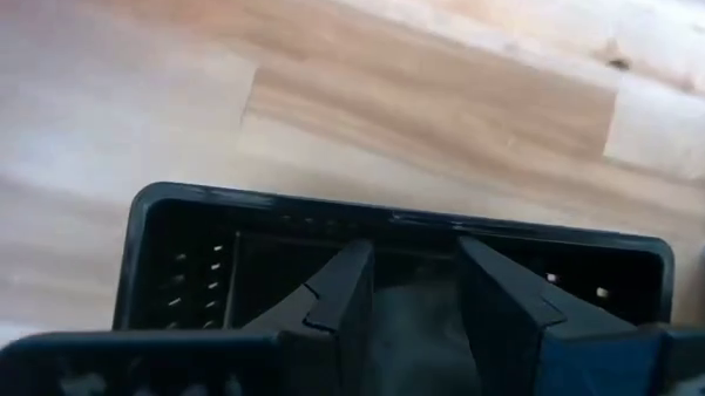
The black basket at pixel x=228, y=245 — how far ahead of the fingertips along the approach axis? Approximately 3.8 centimetres.
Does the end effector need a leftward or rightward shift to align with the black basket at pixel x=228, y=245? Left.
